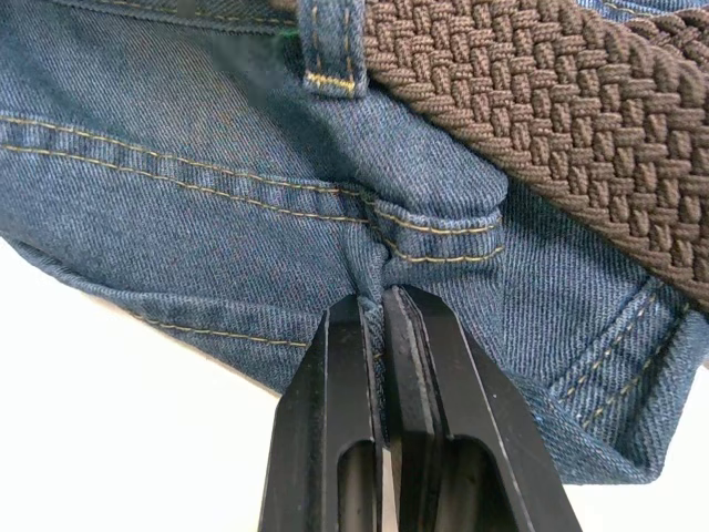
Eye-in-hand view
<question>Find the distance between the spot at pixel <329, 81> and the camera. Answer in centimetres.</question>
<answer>Estimated at 8.1 centimetres.</answer>
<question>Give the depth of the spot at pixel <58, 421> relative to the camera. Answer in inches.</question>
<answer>Roughly 4.2 inches.</answer>
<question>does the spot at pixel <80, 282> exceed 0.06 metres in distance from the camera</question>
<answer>yes</answer>
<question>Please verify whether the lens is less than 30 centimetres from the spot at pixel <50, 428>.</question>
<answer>yes</answer>
